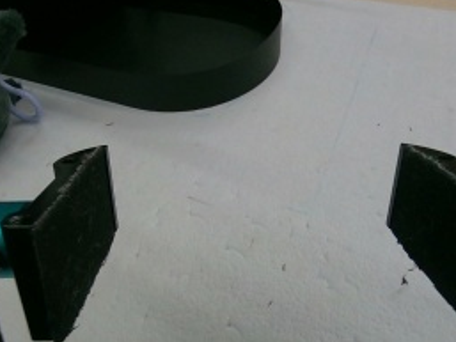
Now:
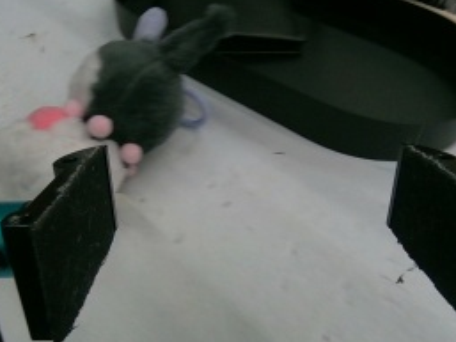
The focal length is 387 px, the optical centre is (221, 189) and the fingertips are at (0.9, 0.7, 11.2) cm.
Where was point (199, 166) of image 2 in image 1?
[40, 151]
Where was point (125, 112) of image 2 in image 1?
out of view
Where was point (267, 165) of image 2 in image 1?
[99, 137]
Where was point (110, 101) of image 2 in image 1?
out of view
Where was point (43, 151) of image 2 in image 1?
out of view
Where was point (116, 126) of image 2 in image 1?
out of view
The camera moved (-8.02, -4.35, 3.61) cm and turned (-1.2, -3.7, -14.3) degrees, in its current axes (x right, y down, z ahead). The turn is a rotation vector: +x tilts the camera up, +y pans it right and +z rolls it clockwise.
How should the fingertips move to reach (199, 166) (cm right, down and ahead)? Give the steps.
In image 1: (40, 151)
Lens distortion: small
Without the rotation = (40, 151) rotated by (1.2, 3.7, 14.3) degrees = (84, 104)
Disparity in x = 84 - 199 = -115 px
Pixels from centre = 84 - 221 = -137 px
Depth = (focal length * move right - pixels from centre * move ahead) / disparity = (387 * (-8.02) - (-137) * 3.61) / (-115) = (-3103.74 - (-494.57)) / (-115) = -2609.17 / (-115) = 22.7 cm
Right of the camera = (x - centre x) * depth / focal length = (199 - 221) * 22.7 / 387 = -1.3 cm
Down from the camera = (y - centre y) * depth / focal length = (166 - 189) * 22.7 / 387 = -1.3 cm
From the fingertips = (right, down, depth) - fingertips = (-1.3, -1.3, 22.7) - (0.9, 0.7, 11.2) = (-2.2, -2.0, 11.5) cm
Would closing now pinch that exact spot? no
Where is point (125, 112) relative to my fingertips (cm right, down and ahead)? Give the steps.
In image 1: out of view, so can't triangulate
Estimated depth ~ 17.6 cm
Right of the camera = (x - centre x) * depth / focal length = (125 - 221) * 17.6 / 387 = -4.4 cm
Down from the camera = (y - centre y) * depth / focal length = (112 - 189) * 17.6 / 387 = -3.5 cm
From the fingertips = (right, down, depth) - fingertips = (-4.4, -3.5, 17.6) - (0.9, 0.7, 11.2) = (-5.3, -4.2, 6.4) cm
Would closing now pinch that exact spot? no
